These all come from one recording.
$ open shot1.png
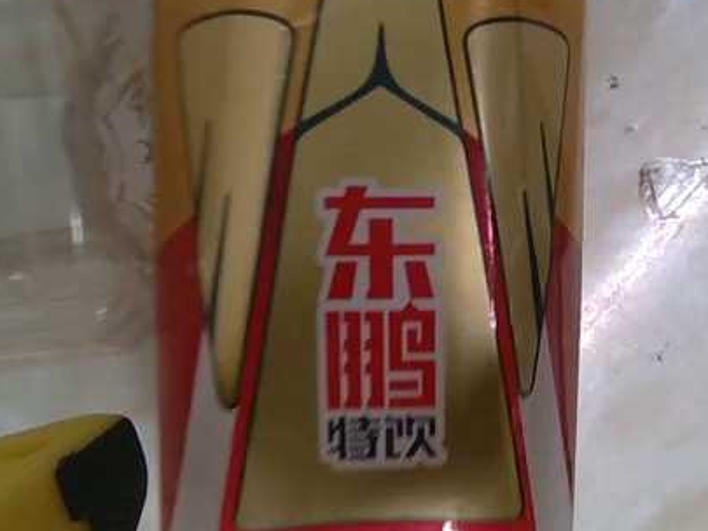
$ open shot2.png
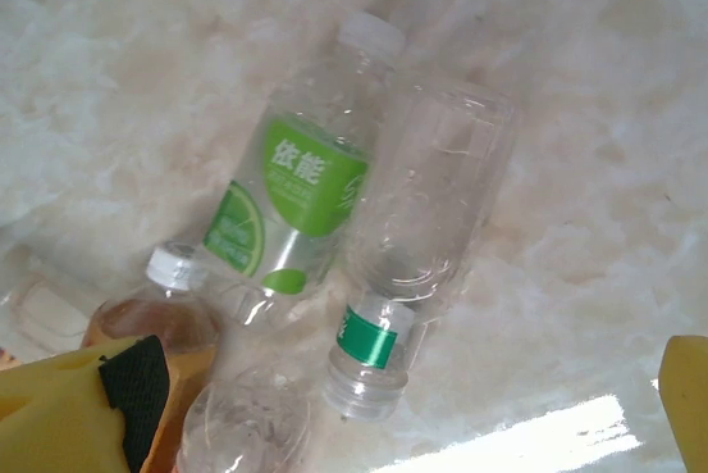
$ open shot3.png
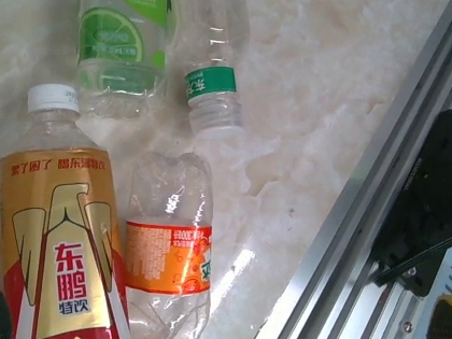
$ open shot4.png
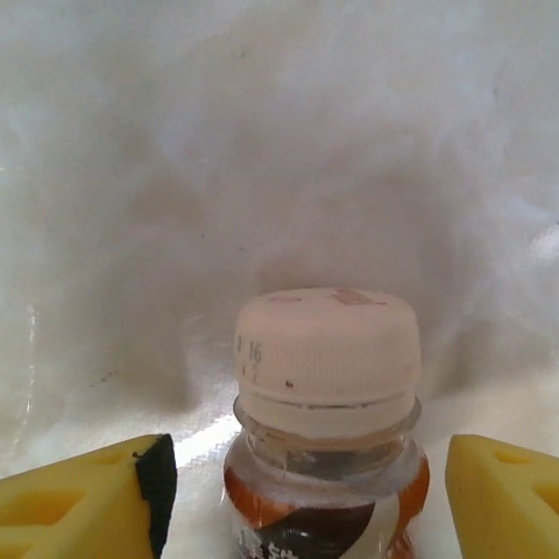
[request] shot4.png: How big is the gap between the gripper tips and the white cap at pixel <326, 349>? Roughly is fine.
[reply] 0.03 meters
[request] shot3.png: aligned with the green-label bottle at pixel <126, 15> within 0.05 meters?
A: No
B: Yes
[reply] A
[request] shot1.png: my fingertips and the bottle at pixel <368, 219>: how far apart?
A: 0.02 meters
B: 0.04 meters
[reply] B
